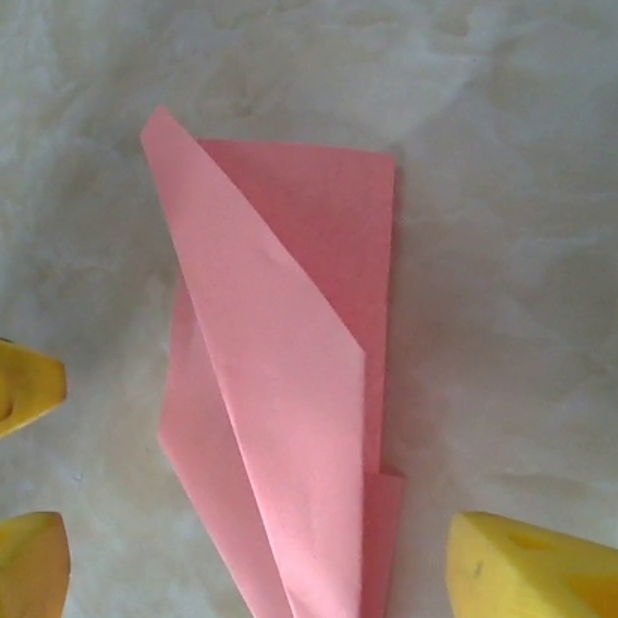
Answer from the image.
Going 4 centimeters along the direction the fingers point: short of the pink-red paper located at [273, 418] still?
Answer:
Yep.
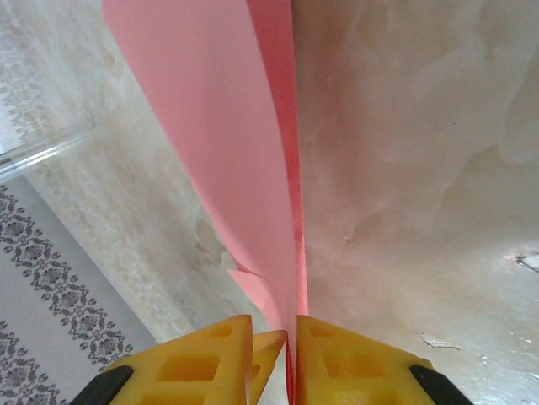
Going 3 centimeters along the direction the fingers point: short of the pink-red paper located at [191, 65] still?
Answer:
Yep.
